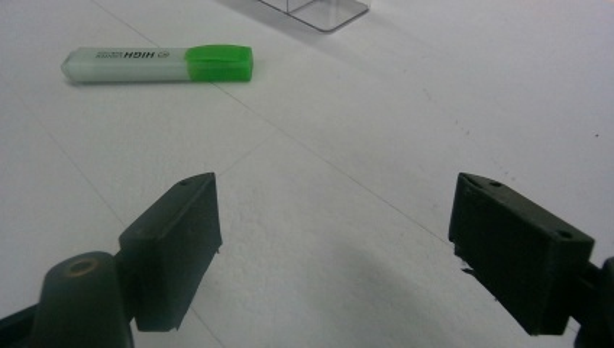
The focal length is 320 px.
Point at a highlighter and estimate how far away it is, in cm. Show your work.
Location: (157, 65)
Endpoints: (62, 64), (252, 62)
Apparent span = sqrt((252 - 62)^2 + (64 - 62)^2) = 190 px
Actual span: about 12.1 cm
Depth = focal length * actual span / apparent span = 320 * 12.1 / 190 = 20.4 cm
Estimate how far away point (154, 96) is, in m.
0.20
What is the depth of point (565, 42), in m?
0.24
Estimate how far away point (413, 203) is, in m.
0.16
